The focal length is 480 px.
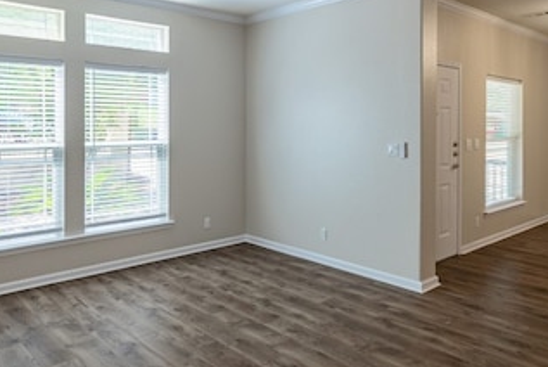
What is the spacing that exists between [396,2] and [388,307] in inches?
105

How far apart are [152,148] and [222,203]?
3.74 feet

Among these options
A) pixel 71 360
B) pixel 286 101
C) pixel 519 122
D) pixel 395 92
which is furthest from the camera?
pixel 519 122

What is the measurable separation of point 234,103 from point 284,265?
2067mm

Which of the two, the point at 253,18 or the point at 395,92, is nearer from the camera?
the point at 395,92

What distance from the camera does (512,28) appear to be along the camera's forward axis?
613 centimetres

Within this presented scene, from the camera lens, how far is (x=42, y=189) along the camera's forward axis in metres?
4.42

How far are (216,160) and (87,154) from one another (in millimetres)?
1565

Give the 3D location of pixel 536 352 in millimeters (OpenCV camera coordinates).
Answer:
(1705, 1077, 3250)

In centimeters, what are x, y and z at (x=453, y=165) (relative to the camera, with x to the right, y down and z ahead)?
(198, -22, 531)

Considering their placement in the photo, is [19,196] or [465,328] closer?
[465,328]

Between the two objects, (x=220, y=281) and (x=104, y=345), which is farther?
(x=220, y=281)

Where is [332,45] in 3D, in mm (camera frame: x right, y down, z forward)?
(609, -1447, 4867)

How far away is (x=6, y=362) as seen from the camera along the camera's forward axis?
306cm

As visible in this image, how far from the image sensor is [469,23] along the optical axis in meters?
5.33

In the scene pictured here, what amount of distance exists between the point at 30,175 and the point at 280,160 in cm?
262

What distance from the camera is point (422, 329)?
359 cm

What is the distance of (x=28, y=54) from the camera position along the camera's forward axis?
163 inches

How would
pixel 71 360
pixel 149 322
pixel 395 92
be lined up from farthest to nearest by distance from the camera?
pixel 395 92 → pixel 149 322 → pixel 71 360

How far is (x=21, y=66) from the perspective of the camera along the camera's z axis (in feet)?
13.7

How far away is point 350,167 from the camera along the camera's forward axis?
4.85 meters

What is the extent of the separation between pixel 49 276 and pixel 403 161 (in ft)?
11.3

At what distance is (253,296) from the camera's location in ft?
13.8
